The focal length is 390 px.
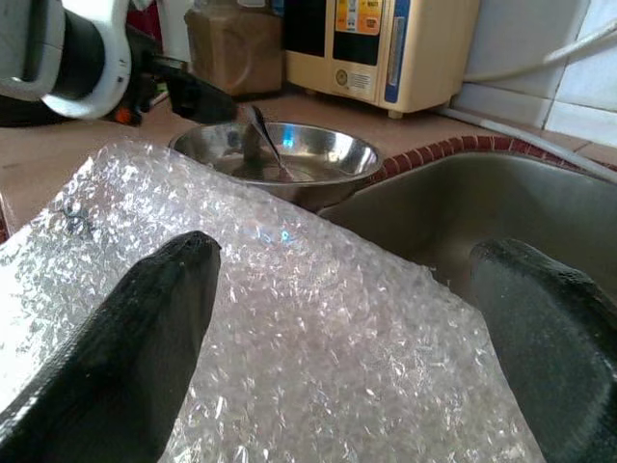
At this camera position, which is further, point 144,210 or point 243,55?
point 243,55

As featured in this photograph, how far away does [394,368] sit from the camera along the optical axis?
0.138 metres

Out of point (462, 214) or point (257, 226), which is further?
point (462, 214)

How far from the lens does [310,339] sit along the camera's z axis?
5.92 inches

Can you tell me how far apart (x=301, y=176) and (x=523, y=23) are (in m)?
0.360

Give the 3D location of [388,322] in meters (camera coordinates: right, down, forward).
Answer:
(0.032, 0.038, 0.153)

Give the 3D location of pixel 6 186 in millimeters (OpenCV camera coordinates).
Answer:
(-241, -32, 306)

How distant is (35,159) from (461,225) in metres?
0.457

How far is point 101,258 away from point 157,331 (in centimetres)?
14.9

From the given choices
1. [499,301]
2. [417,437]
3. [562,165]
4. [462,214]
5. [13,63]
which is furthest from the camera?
[462,214]

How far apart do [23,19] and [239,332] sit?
0.172m

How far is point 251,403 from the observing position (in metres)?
0.129

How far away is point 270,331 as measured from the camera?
154 mm

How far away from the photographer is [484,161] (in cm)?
44.0

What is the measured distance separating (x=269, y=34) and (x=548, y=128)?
0.378m

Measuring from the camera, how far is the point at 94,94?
0.731 feet

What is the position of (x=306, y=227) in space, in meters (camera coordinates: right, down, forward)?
(-0.001, 0.000, 0.192)

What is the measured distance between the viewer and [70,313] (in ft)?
0.555

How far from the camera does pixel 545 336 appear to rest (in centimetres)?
7.2

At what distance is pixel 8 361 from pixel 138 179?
0.321ft

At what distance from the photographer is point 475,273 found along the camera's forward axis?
9.9 cm

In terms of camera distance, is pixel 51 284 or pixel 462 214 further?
pixel 462 214

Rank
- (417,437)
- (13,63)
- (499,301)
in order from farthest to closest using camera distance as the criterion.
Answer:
(13,63), (417,437), (499,301)
